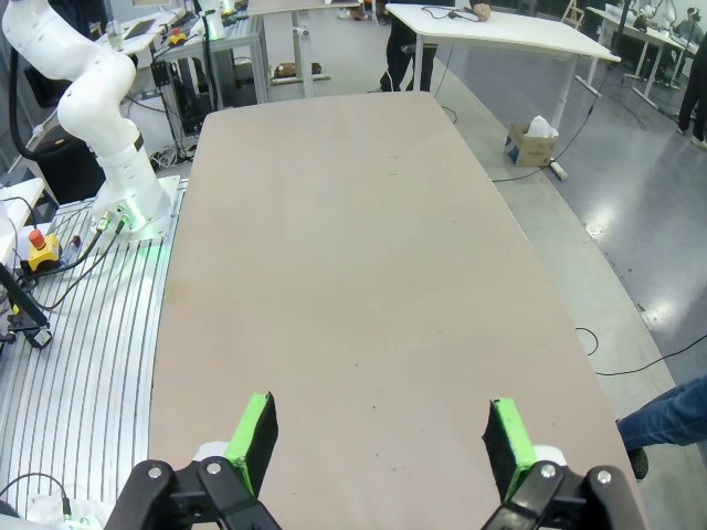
Is the spot at <624, 95> or the spot at <486, 105> the nearer one?
the spot at <486, 105>
Find the distance between the spot at <278, 46> and the camera.
approximately 358.1 cm
Is the spot at <415, 106> located more distant from the camera compared to the spot at <80, 321>?
yes
When you look at this picture and think about how far things are from the camera, which would you say is nearer, the spot at <569, 398> or the spot at <285, 157>?
the spot at <569, 398>
The spot at <486, 105> and the spot at <624, 95>: distance?
approximately 220.3 cm
Q: distance between the spot at <569, 398> and the spot at <80, 321>?
approximately 91.3 cm
